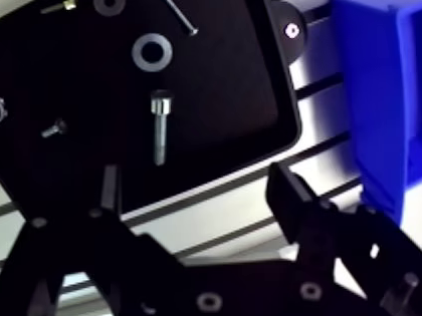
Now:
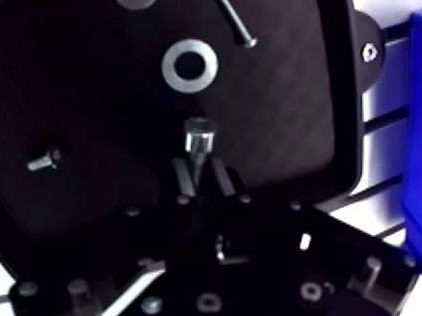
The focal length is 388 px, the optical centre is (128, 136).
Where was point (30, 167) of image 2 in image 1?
[43, 134]
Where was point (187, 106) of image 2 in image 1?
[153, 82]
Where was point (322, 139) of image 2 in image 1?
[265, 102]
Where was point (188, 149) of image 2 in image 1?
[153, 112]
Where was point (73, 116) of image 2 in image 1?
[73, 95]
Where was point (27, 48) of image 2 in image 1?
[37, 48]
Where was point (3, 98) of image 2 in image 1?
[22, 85]
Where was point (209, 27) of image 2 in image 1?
[163, 24]
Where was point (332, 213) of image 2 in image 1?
[289, 167]
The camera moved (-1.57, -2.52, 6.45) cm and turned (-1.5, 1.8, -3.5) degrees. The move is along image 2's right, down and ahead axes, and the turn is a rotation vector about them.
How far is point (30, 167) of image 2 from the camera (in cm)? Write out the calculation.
Match in image 1: (43, 134)
Lens distortion: small
Without the rotation = (43, 134) rotated by (1.5, -1.8, 3.5) degrees = (31, 118)
Parallax in y = 118 - 167 = -49 px
Pixels from centre = 118 - 136 = -18 px
Depth = (focal length · move down - pixels from centre · move ahead) / parallax = (388 · (-2.52) - (-18) · 6.45) / (-49) = (-977.76 - (-116.1)) / (-49) = -861.66 / (-49) = 17.6 cm
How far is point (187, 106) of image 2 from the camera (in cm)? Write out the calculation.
Match in image 1: (153, 82)
Lens distortion: small
Without the rotation = (153, 82) rotated by (1.5, -1.8, 3.5) degrees = (144, 73)
Parallax in x = 144 - 187 = -43 px
Pixels from centre = 144 - 128 = 16 px
Depth = (focal length · move right - pixels from centre · move ahead) / parallax = (388 · (-1.57) - 16 · 6.45) / (-43) = (-609.16 - 103.2) / (-43) = -712.36 / (-43) = 16.6 cm
